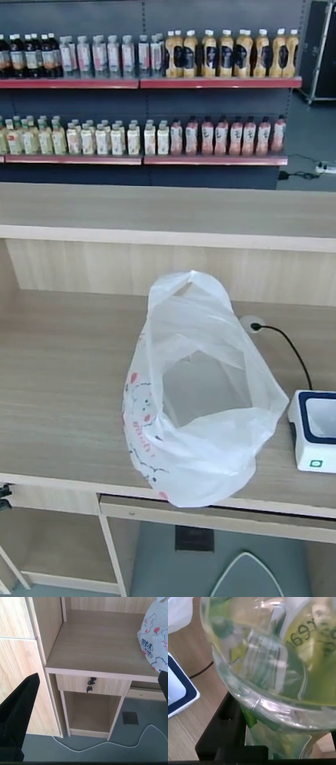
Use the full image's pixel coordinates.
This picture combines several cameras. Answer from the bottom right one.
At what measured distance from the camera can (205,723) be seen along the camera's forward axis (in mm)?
325

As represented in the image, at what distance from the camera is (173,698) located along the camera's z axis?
0.265 m

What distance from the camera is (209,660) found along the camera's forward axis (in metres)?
0.392

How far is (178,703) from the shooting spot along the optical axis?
0.889 ft

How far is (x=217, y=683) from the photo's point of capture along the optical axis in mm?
381

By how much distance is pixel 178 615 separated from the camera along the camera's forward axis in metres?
0.316

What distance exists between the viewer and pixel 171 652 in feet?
1.106

